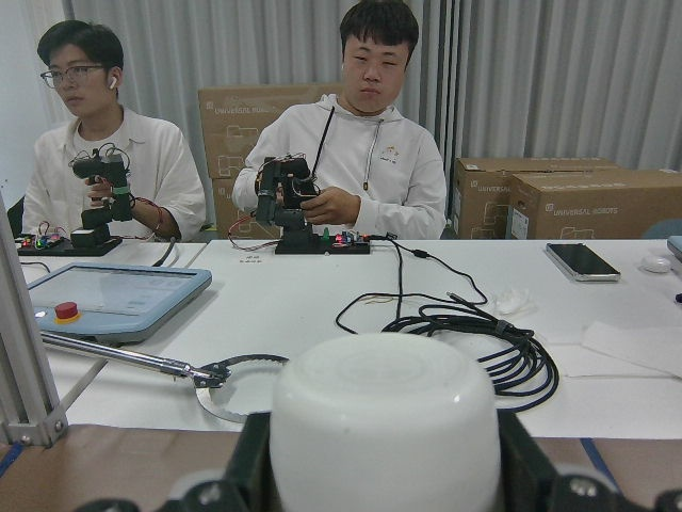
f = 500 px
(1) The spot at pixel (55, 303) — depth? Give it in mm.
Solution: About 770 millimeters.
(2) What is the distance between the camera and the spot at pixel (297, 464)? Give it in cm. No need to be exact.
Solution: About 12 centimeters.
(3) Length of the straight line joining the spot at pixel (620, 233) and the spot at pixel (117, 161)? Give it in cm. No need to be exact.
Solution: About 240 centimeters.
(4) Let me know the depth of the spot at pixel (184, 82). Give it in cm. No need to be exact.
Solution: About 311 centimeters.
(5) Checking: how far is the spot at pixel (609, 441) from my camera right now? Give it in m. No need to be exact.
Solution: About 0.42 meters.
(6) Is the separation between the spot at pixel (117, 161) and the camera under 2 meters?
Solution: Yes.
